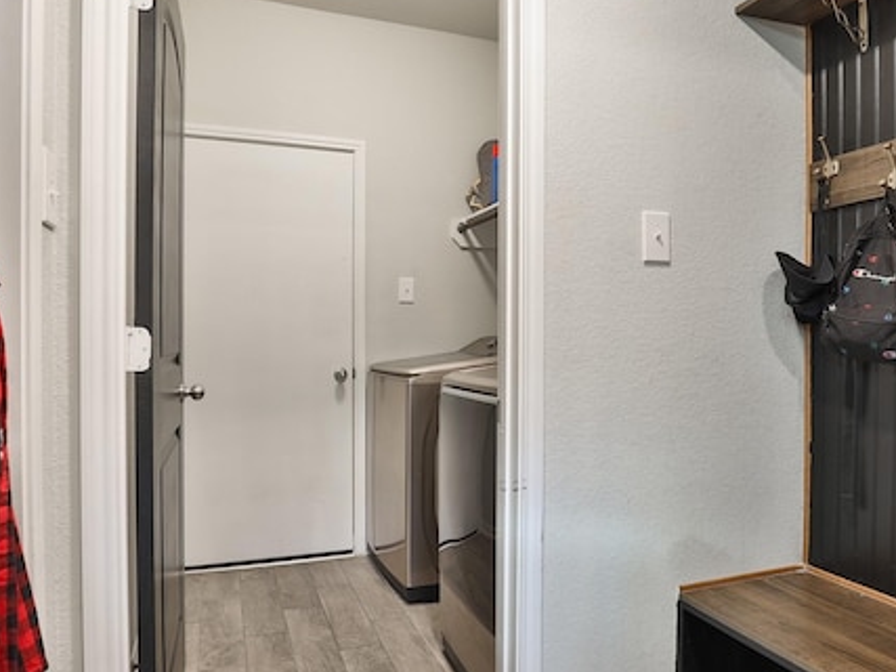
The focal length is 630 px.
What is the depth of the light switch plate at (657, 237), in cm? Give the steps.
Opposite edges: (656, 210), (655, 264)
True size: about 13.2 cm
Apparent size = sqrt((656 - 655)^2 + (264 - 210)^2) = 54 px
Depth = focal length * true size / apparent size = 630 * 13.2 / 54 = 154.0 cm
